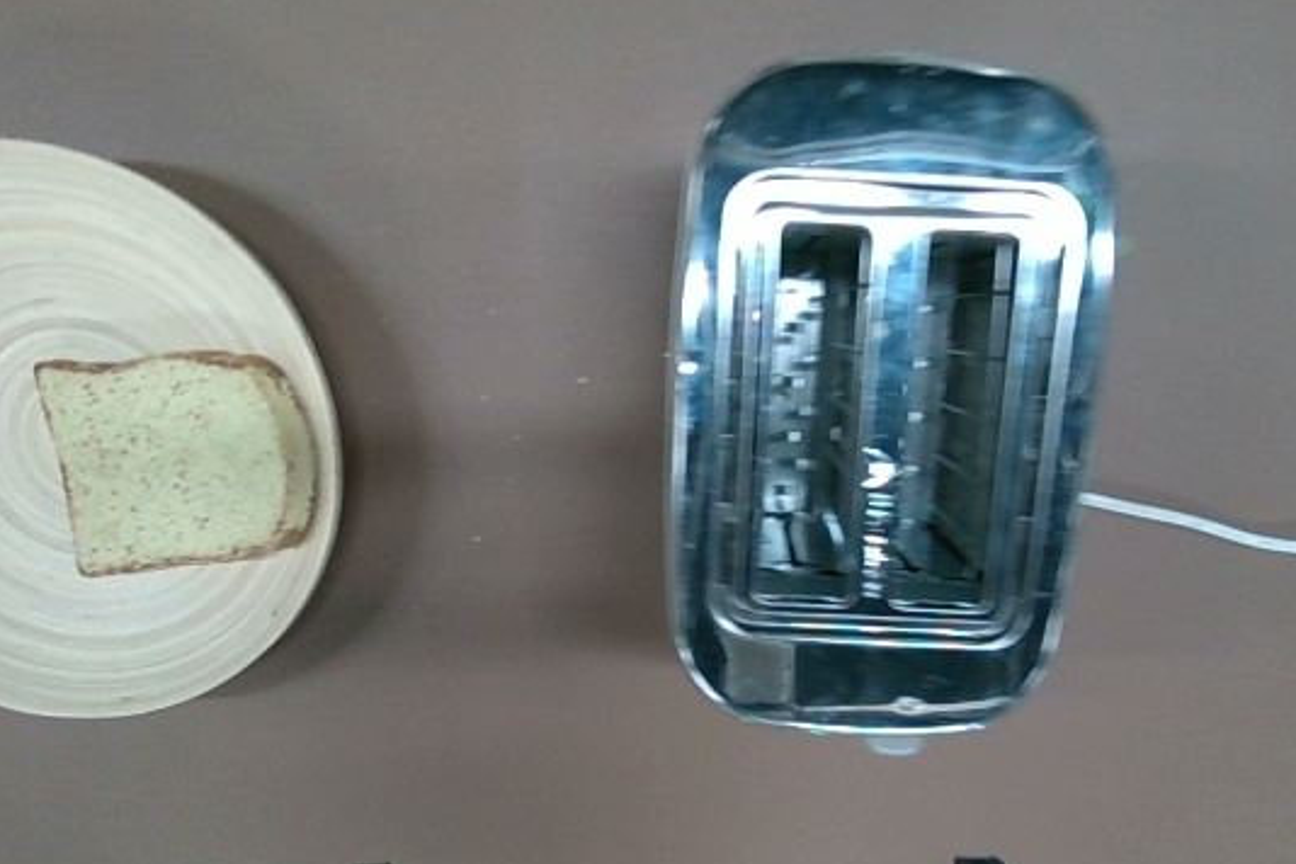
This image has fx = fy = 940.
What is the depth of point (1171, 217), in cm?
49.6
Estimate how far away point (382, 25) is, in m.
0.478
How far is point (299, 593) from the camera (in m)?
0.502
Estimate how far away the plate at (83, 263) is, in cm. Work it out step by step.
True size ≈ 28.3 cm
Edge pixels: (148, 180), (148, 709)
Apparent size = 709 − 180 = 529 px
Distance from the camera = focal length × true size / apparent size = 940 × 28.3 / 529 = 50.3 cm
